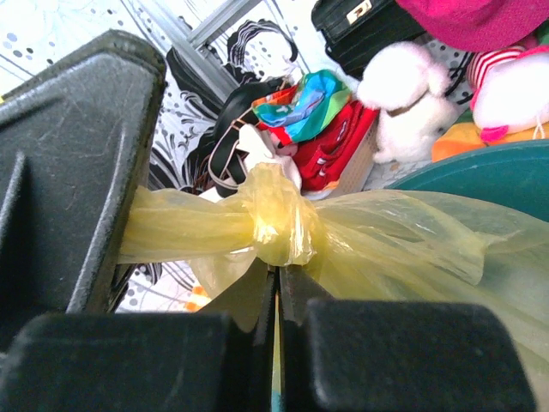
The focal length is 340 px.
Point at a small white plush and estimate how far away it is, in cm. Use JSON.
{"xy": [405, 85], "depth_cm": 54.5}
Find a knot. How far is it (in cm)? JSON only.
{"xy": [286, 222], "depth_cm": 12.5}
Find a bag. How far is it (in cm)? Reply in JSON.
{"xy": [357, 27], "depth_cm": 55.8}
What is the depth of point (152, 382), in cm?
3.0
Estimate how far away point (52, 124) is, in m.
0.071
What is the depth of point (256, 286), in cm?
9.6
